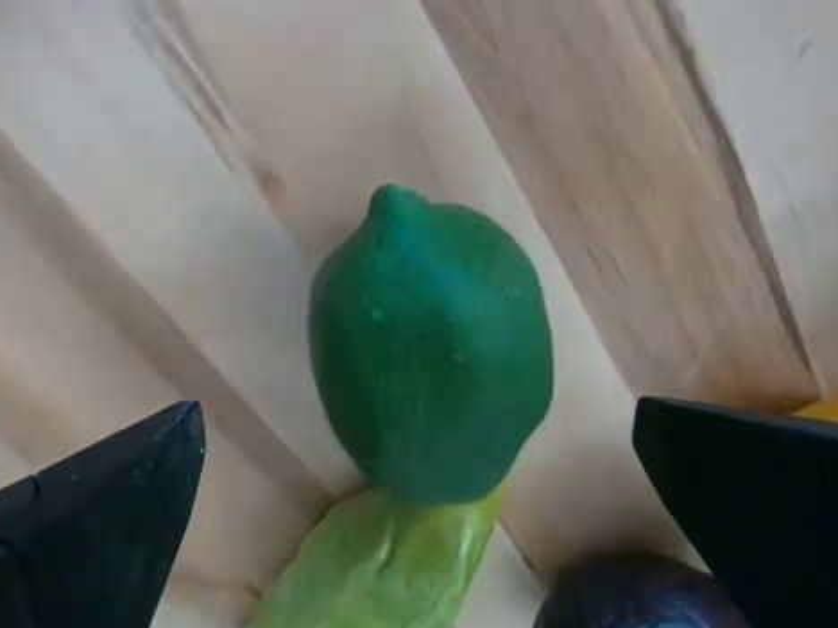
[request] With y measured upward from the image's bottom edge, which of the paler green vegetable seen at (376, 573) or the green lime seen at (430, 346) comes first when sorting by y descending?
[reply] The green lime.
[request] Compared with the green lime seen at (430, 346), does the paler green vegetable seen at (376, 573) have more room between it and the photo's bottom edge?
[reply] No.
